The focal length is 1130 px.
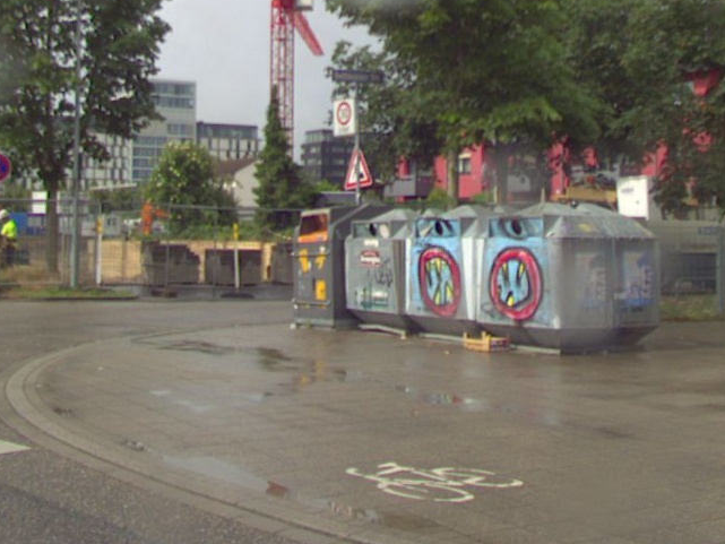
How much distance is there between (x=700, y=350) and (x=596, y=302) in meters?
1.64

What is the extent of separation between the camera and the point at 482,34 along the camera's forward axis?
18.9 metres

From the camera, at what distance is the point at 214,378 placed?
10480mm

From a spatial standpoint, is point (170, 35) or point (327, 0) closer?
point (327, 0)

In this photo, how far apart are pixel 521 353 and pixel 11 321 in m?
8.63

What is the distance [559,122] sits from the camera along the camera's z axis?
59.4ft

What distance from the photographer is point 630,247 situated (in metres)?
12.6

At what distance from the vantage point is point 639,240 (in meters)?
12.6

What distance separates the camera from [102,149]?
2630cm

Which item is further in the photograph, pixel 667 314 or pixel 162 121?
pixel 162 121

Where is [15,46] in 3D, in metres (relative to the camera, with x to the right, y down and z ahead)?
(-7.39, -4.65, 23.33)

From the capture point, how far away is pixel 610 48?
2736 centimetres

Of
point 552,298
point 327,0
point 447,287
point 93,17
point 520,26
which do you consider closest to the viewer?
point 552,298

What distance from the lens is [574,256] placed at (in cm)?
1213

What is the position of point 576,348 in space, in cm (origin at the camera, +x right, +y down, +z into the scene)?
(227, 79, 1240)

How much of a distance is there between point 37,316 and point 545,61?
919 centimetres

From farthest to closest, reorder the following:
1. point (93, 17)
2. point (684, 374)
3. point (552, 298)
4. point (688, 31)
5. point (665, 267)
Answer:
point (93, 17)
point (688, 31)
point (665, 267)
point (552, 298)
point (684, 374)

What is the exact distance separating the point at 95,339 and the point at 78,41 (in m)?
11.0

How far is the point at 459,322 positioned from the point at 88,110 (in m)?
14.8

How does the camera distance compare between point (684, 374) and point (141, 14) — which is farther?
point (141, 14)

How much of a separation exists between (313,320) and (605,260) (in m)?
5.28

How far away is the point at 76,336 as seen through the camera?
49.5 feet

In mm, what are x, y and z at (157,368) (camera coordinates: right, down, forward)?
(-2046, 919, 11177)
